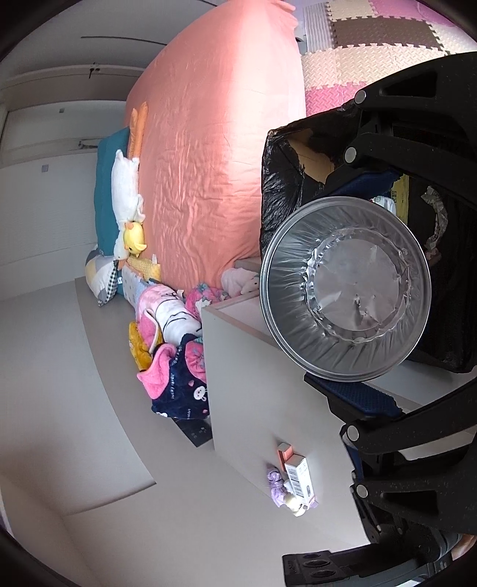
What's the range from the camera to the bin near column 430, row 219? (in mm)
303 millimetres.
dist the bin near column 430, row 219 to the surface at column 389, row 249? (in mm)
370 millimetres.
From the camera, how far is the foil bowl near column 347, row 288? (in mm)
106 millimetres.
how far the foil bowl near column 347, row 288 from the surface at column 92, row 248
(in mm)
2880 millimetres.
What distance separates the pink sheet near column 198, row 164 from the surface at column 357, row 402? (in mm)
912 millimetres.
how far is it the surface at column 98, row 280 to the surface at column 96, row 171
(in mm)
928 millimetres.
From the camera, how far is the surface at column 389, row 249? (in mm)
89 millimetres.
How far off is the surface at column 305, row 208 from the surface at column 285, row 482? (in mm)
458 millimetres.
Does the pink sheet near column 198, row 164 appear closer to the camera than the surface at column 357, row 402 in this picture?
No.
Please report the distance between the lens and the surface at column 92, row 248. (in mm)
2194 millimetres.
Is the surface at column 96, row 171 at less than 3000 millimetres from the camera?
Yes.
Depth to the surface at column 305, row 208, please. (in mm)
93 millimetres.
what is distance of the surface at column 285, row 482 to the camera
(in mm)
312 millimetres.
